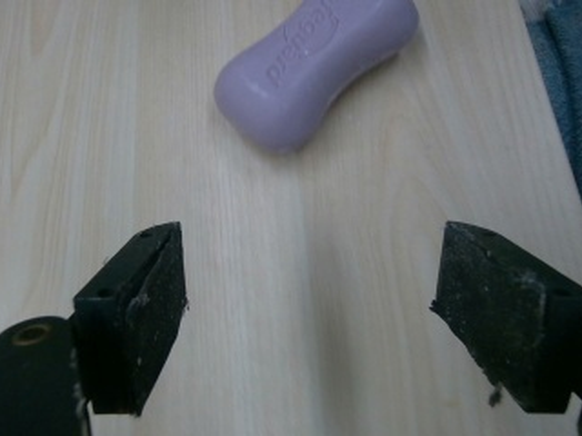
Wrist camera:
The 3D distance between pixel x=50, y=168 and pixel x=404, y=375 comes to twenty centimetres.
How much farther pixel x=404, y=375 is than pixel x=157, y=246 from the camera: seven centimetres.
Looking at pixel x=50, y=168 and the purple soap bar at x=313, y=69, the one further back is pixel x=50, y=168.
